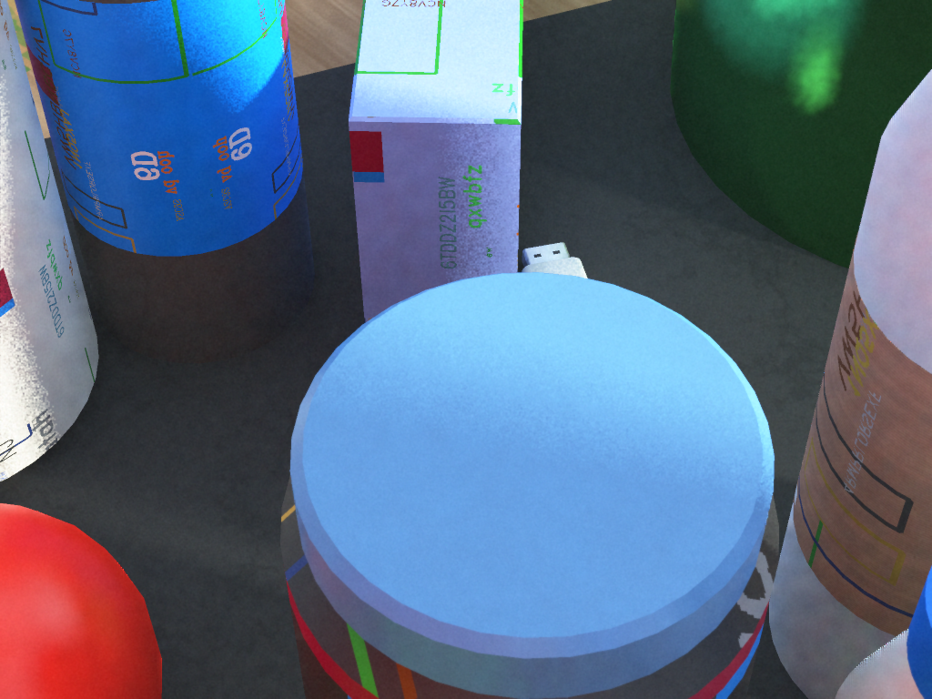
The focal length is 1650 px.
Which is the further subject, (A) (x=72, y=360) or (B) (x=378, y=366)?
(A) (x=72, y=360)

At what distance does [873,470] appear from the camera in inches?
11.89

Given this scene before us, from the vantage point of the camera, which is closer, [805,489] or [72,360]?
[805,489]

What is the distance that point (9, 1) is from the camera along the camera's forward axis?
1816 mm

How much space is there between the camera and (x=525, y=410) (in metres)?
0.248

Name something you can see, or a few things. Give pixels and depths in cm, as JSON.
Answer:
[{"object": "jar", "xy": [529, 501], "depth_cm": 23.7}]

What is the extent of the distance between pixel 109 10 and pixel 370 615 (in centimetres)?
16.8

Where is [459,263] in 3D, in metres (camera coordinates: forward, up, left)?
(0.389, 0.020, 0.002)

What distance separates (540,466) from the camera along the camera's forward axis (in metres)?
0.241

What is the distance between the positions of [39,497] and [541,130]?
0.600 feet

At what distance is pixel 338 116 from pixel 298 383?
0.104 meters

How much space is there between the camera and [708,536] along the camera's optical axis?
233 mm

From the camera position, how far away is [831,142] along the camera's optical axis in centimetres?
42.3

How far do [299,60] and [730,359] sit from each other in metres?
0.286

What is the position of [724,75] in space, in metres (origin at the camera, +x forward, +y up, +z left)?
(0.443, 0.074, -0.069)

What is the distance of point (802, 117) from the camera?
1.393 feet

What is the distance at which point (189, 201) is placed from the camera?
1.269ft

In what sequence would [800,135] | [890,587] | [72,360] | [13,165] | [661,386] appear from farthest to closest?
[800,135]
[72,360]
[13,165]
[890,587]
[661,386]
